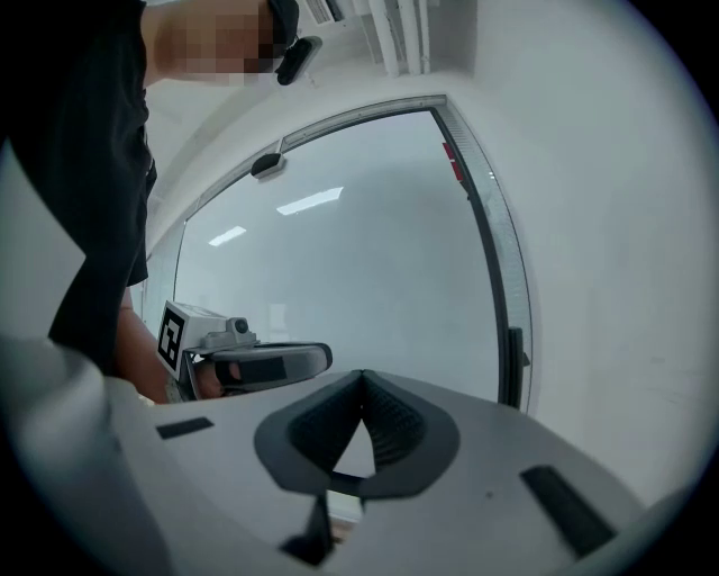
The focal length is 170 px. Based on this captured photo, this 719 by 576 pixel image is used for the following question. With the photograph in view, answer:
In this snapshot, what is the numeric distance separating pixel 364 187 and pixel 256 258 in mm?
325

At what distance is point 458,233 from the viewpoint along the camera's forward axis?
10.79 inches

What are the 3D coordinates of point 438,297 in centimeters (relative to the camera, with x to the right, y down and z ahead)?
(13.2, 1.8, 27.2)

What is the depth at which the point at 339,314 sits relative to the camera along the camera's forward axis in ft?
1.045

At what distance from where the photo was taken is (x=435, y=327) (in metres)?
0.266

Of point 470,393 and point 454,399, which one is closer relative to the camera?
point 454,399

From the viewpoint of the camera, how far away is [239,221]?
459 mm

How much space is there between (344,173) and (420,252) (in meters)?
0.266

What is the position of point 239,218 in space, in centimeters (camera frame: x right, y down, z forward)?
(-39.1, -22.0, 46.0)

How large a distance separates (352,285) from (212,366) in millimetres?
246

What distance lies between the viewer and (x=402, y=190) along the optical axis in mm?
315

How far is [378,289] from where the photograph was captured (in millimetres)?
304

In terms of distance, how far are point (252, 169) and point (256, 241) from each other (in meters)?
0.266

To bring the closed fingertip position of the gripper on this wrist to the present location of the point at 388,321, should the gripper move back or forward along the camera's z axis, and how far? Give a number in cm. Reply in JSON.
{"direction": "forward", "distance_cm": 18.5}

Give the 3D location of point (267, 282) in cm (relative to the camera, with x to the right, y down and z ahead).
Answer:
(-22.6, -0.9, 38.3)

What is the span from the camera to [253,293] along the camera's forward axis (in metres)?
0.395

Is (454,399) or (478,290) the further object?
(478,290)

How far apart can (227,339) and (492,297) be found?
38.0 cm

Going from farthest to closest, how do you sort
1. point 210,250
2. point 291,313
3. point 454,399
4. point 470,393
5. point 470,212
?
point 210,250 → point 291,313 → point 470,212 → point 470,393 → point 454,399

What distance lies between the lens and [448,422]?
0.157ft

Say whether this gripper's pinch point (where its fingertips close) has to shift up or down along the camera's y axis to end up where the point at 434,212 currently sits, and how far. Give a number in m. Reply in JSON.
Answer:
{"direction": "up", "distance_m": 0.195}

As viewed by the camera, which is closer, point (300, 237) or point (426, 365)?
point (426, 365)

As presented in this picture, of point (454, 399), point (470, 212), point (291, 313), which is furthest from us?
point (291, 313)

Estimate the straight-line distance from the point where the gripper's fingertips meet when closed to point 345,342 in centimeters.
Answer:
20.9

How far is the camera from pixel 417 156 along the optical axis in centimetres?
31.6

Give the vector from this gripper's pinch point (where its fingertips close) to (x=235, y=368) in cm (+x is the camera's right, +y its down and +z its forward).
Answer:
(-10.5, 2.0, 1.6)

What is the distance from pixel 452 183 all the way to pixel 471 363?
34.0 centimetres
